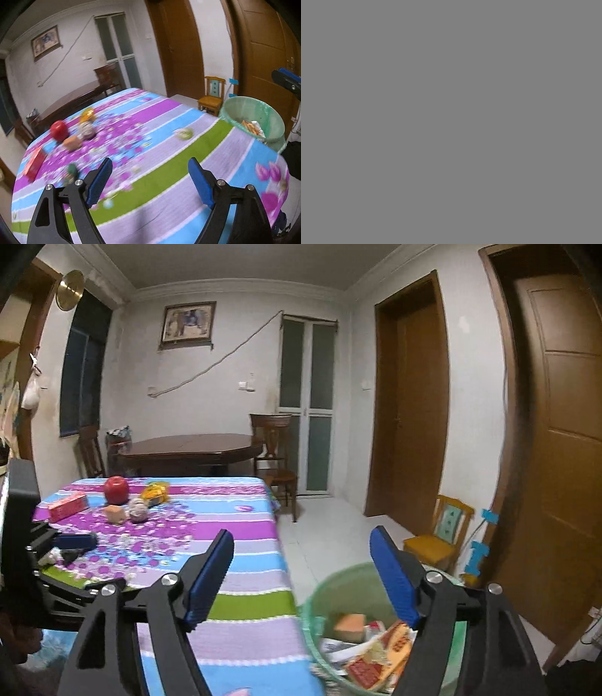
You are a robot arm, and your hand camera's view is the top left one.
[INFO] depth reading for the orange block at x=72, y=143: 273 millimeters
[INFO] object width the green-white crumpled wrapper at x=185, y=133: 42 millimeters
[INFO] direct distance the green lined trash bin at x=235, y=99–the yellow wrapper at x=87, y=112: 549 millimeters
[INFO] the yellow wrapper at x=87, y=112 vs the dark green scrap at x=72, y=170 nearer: The dark green scrap
